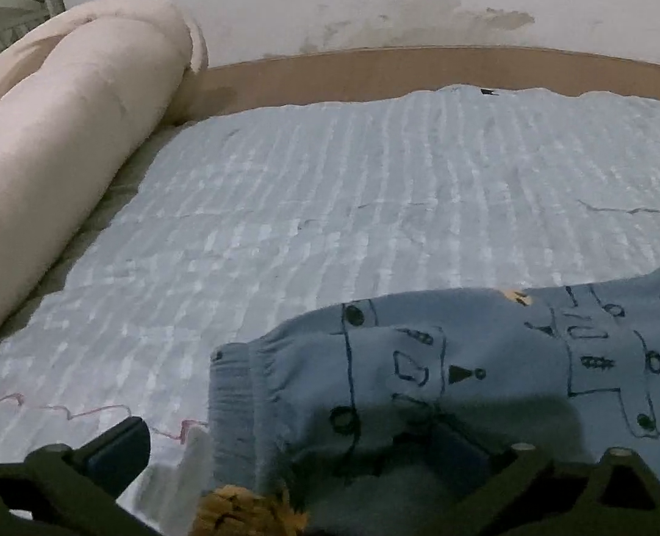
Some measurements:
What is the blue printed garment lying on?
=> The blue garment is lying on a pale, textured sheet.
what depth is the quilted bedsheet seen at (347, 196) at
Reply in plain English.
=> The picture puts the quilted bedsheet seen at (347, 196) at a depth of 324 mm.
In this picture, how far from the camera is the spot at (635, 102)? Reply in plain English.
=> The estimated depth of the spot at (635, 102) from the camera is 429 mm.
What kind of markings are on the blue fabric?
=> Dark line drawings and small shapes
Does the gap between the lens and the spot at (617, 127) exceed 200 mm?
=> Yep.
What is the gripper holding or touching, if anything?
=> Apparently the blue printed fabric
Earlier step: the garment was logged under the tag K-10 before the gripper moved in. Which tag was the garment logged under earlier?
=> The garment was logged under the tag K-10.
